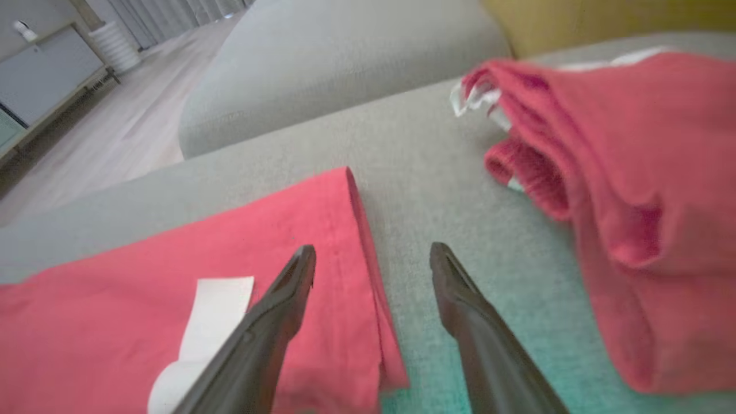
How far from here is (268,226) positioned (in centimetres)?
14.8

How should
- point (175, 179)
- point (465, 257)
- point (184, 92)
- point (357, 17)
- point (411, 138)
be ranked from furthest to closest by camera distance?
point (184, 92), point (357, 17), point (175, 179), point (411, 138), point (465, 257)

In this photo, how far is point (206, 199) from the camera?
210mm

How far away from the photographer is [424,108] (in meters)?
0.22

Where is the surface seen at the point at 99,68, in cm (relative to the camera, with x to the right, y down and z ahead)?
(-213.0, -128.2, 213.5)

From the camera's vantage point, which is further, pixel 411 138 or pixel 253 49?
pixel 253 49

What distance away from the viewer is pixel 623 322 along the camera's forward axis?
8.9cm

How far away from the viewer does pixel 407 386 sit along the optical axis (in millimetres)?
99

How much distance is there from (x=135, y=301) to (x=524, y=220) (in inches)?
7.82

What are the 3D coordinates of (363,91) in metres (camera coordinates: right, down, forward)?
(-0.007, -0.197, 0.402)

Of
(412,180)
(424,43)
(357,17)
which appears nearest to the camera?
(412,180)

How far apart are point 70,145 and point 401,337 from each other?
245.9 centimetres

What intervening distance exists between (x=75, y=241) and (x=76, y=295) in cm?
10.9

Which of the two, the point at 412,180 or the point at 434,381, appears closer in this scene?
the point at 434,381

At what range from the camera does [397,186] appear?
0.17 metres

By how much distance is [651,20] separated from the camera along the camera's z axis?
291 millimetres

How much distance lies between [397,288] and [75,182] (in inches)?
71.81

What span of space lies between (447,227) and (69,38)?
316.9 centimetres

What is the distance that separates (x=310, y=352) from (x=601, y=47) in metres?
0.35

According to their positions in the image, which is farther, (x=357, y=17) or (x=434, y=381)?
(x=357, y=17)

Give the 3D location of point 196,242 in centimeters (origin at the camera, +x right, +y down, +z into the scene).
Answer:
(-9.5, 0.7, 15.6)

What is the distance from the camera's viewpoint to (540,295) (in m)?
0.11

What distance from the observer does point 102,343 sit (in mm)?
133
